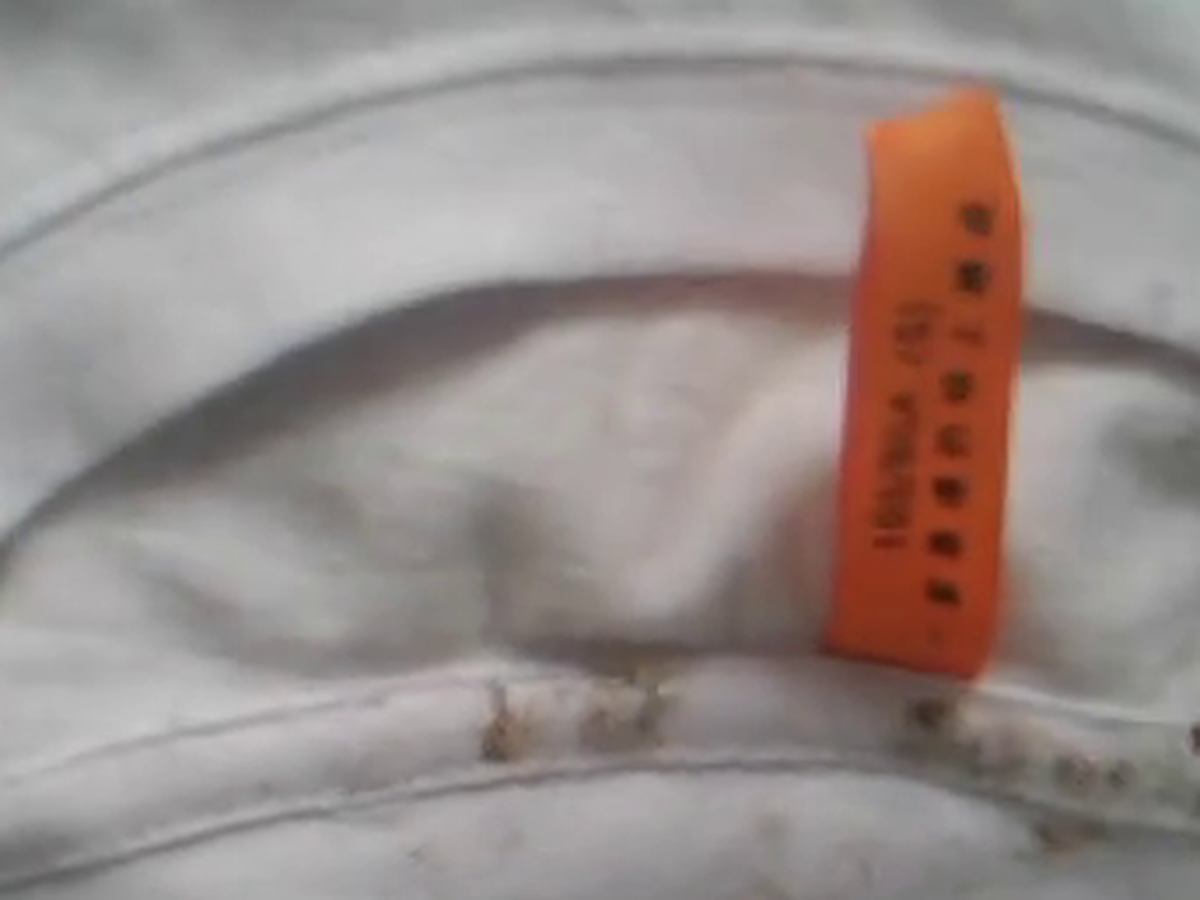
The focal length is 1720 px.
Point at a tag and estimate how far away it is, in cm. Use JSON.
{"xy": [935, 383], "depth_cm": 13.0}
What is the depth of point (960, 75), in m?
0.14
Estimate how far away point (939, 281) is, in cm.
12.5
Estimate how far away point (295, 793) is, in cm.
14.1
